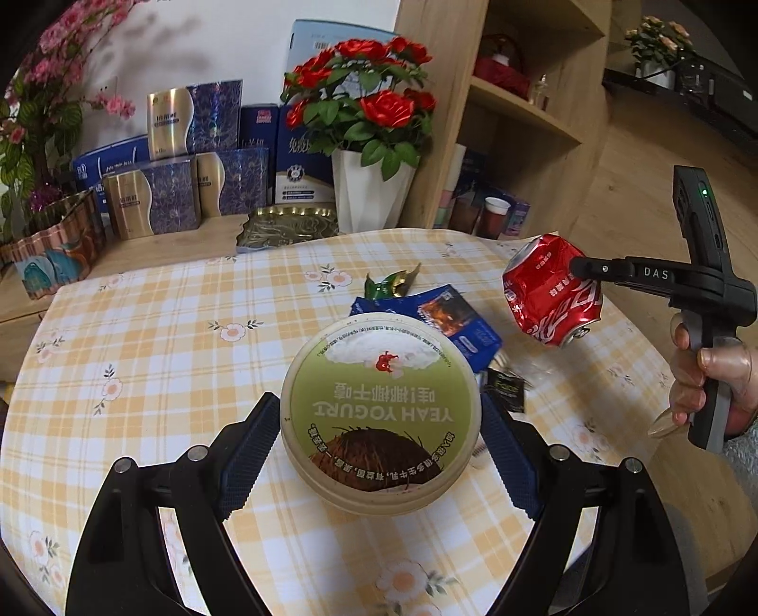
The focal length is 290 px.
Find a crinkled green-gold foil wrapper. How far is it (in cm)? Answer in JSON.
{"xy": [390, 284], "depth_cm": 38.9}
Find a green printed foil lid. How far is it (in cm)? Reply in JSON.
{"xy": [382, 410], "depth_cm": 10.6}
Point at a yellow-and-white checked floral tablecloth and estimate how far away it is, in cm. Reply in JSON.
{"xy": [166, 341], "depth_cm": 27.8}
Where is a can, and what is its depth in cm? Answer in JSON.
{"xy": [552, 296], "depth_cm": 23.4}
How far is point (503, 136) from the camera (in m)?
0.77
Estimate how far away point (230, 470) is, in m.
0.07
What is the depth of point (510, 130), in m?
0.73
